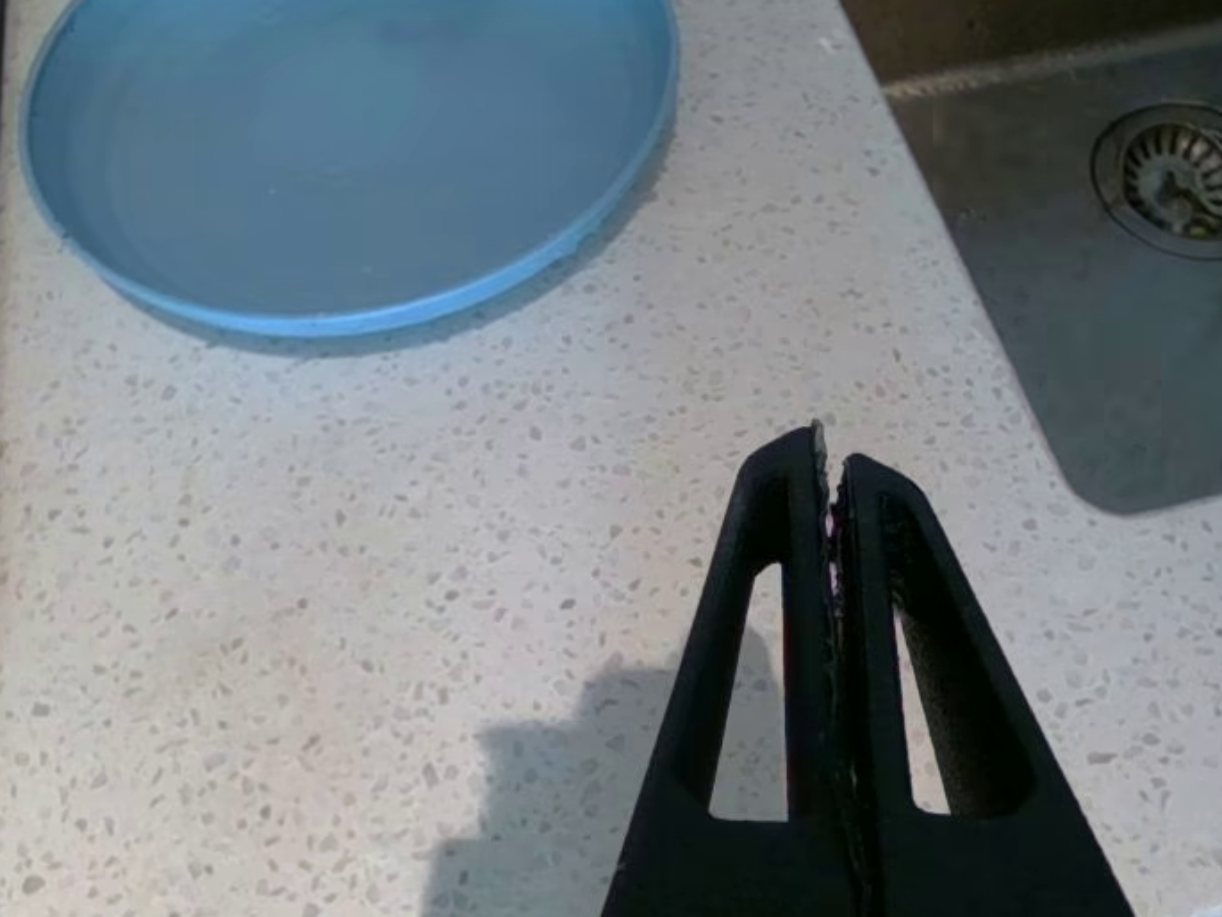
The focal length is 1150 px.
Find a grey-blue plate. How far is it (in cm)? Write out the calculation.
Position in the image: (352, 91)
Edge pixels: (23, 130), (674, 74)
Apparent size = sqrt((674 - 23)^2 + (130 - 74)^2) = 653 px
Actual size ≈ 19.8 cm
Depth = focal length * actual size / apparent size = 1150 * 19.8 / 653 = 34.9 cm
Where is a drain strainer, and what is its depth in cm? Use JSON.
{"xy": [1183, 157], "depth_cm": 65.4}
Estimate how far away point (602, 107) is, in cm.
36.6
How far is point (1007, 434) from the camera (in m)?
0.326
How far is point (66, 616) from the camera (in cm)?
30.7
